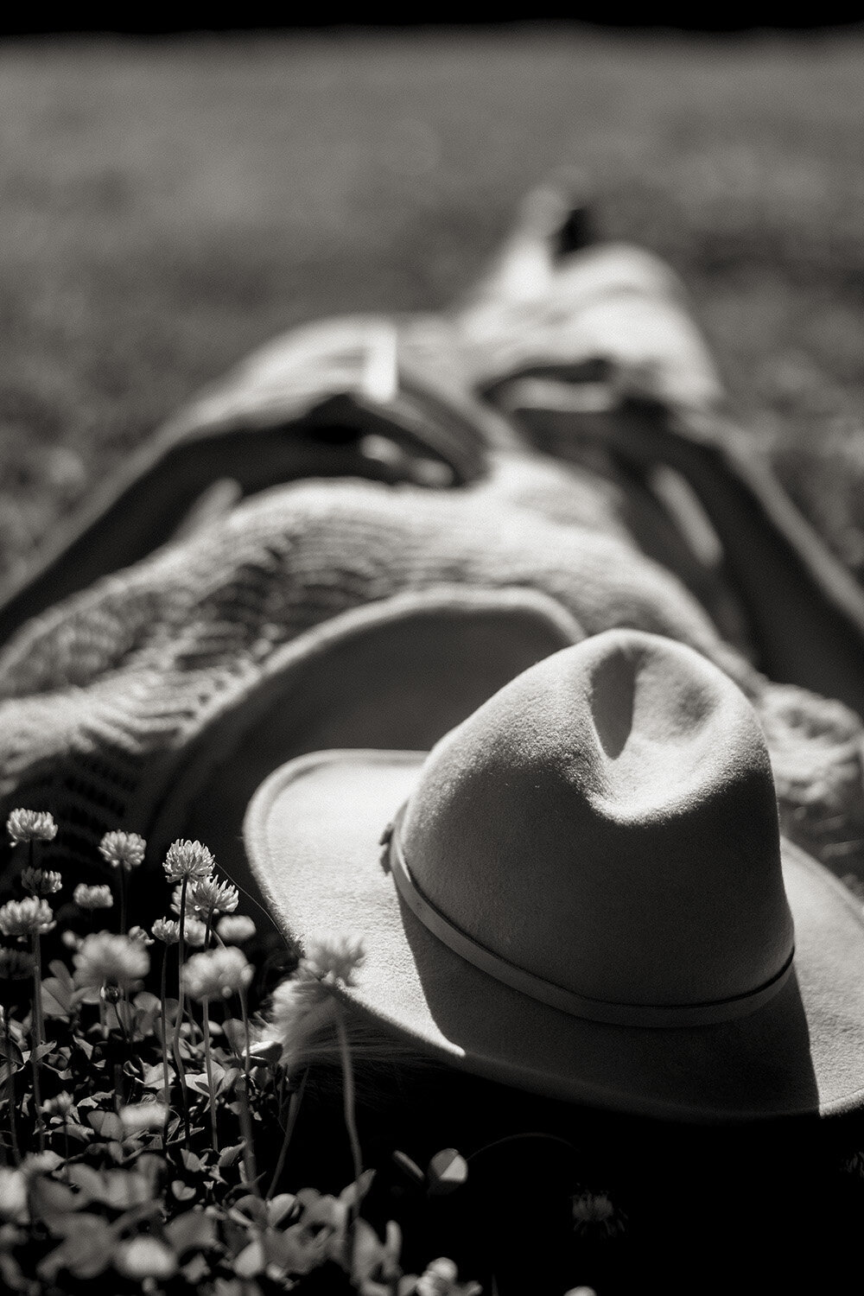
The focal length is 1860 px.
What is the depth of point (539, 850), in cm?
81.1
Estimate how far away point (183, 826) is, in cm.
99.4
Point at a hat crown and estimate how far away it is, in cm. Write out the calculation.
Pixel: (609, 826)
Endpoints: (461, 725), (788, 954)
Apparent size = √((788 − 461)² + (954 − 725)²) = 399 px
Real size ≈ 17.6 cm
Distance = focal length × real size ÷ apparent size = 1860 × 17.6 ÷ 399 = 82.0 cm
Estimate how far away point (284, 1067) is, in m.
0.845
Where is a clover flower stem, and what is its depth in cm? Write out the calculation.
Pixel: (349, 1127)
Endpoints: (341, 1005), (352, 1272)
Apparent size = √((352 − 341)² + (1272 − 1005)²) = 267 px
Real size ≈ 10.1 cm
Distance = focal length × real size ÷ apparent size = 1860 × 10.1 ÷ 267 = 70.4 cm
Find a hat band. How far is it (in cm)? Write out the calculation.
Pixel: (553, 989)
Endpoints: (394, 880), (740, 1016)
Apparent size = √((740 − 394)² + (1016 − 880)²) = 372 px
Real size ≈ 16.5 cm
Distance = focal length × real size ÷ apparent size = 1860 × 16.5 ÷ 372 = 82.5 cm
